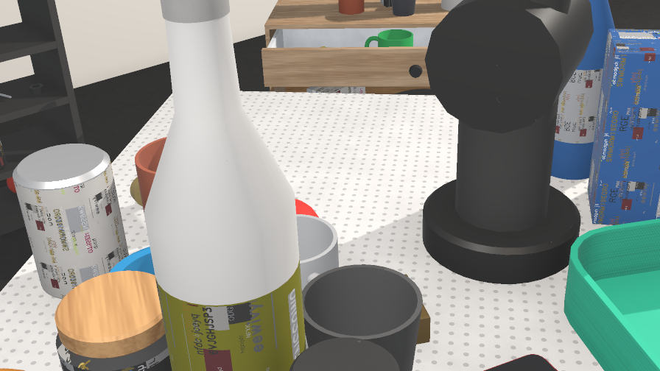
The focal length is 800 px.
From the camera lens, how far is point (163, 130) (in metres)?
0.936

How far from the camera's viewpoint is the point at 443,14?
1.814m

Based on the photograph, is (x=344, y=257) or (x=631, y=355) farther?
(x=344, y=257)

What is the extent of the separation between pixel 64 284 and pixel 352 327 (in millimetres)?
257

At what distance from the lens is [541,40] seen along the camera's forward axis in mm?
544

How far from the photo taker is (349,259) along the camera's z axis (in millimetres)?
685

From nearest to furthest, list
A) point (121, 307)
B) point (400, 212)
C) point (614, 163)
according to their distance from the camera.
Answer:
point (121, 307) → point (614, 163) → point (400, 212)

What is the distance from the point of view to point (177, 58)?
35.5 cm

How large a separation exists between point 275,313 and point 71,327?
5.01 inches

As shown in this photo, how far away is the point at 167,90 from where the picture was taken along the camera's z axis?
2829 mm

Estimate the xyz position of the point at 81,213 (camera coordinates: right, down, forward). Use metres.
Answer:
(-0.190, 0.021, 0.611)

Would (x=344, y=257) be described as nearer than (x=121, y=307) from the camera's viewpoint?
No

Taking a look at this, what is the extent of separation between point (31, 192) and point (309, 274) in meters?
0.224

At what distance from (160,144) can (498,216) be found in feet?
0.945

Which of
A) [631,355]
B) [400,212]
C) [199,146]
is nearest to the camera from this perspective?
[199,146]

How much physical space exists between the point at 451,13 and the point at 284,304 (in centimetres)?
26.4

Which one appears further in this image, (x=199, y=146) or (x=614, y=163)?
(x=614, y=163)

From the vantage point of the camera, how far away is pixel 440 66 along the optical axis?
58.7cm

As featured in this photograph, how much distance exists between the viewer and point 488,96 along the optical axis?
22.84 inches

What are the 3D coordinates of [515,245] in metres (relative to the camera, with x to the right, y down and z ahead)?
(0.147, 0.047, 0.630)

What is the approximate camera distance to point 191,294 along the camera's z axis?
38.8cm

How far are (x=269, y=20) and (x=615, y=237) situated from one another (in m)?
1.323

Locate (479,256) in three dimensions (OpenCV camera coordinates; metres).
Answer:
(0.118, 0.056, 0.634)
